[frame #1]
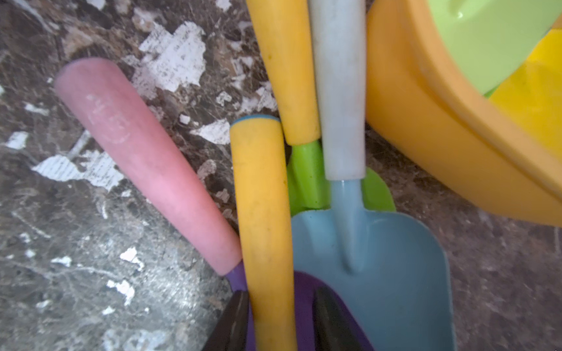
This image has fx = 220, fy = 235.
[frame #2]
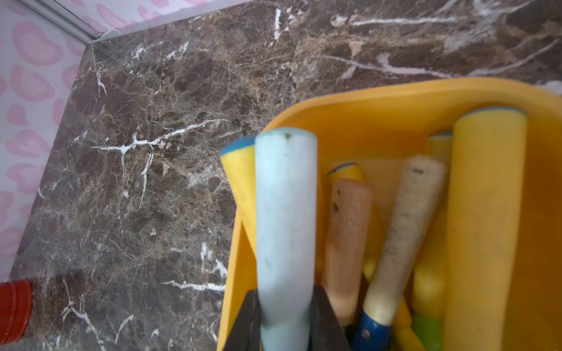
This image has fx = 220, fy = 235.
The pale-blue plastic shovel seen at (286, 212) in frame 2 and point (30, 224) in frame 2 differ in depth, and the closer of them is the pale-blue plastic shovel seen at (286, 212) in frame 2.
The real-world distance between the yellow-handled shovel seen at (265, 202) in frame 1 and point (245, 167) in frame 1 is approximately 1.6 cm.
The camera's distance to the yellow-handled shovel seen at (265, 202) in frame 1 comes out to 8.8 cm.
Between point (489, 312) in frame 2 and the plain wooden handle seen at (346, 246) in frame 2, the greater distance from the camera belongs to the plain wooden handle seen at (346, 246) in frame 2.
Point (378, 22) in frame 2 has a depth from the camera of 19.9 cm.
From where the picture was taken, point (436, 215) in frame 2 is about 12.0 cm away.
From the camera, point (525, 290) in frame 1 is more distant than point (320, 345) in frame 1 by 6.4 cm.
